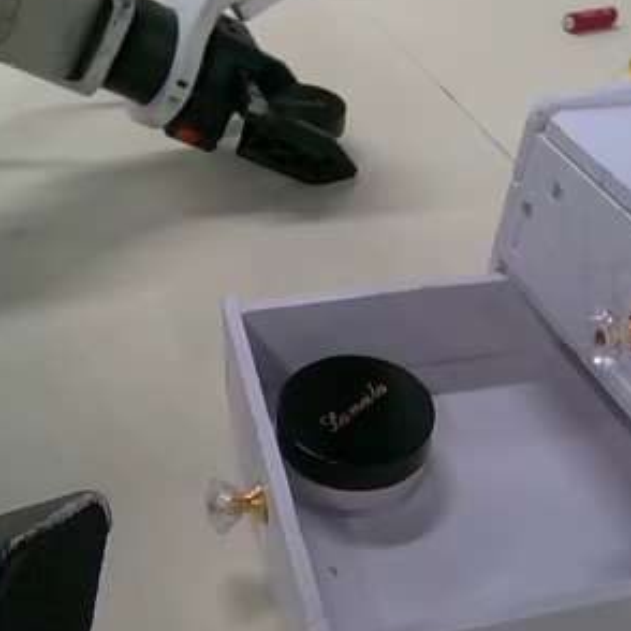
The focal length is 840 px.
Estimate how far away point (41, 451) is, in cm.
31.3
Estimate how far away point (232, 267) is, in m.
0.40
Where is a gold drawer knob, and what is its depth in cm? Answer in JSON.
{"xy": [226, 501], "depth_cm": 26.5}
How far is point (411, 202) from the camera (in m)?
0.46
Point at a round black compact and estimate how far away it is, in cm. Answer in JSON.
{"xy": [355, 415], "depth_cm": 27.9}
